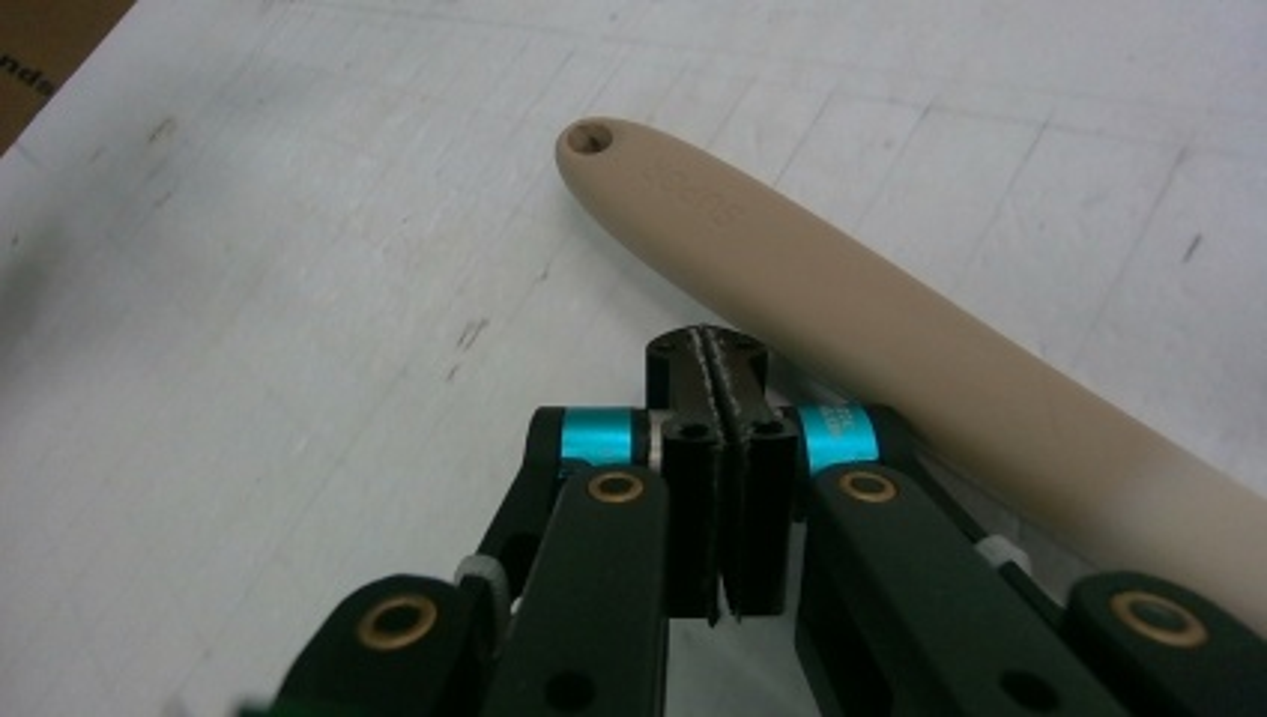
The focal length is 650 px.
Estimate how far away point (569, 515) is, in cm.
6.3
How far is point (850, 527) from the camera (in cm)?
6.2
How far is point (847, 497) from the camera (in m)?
0.067
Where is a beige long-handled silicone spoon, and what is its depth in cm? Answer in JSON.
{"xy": [1074, 464], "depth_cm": 7.7}
